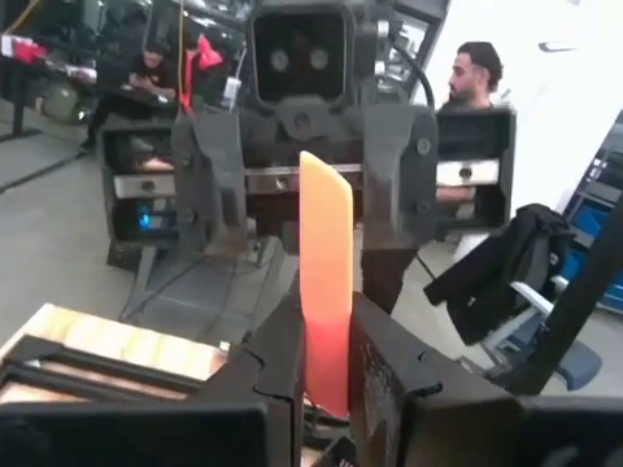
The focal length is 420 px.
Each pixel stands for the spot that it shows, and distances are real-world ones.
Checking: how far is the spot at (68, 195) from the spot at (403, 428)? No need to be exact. Approximately 378 cm.
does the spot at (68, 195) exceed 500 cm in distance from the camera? No.
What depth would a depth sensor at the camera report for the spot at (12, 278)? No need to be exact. Approximately 213 cm.
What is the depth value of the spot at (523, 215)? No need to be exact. Approximately 215 cm.
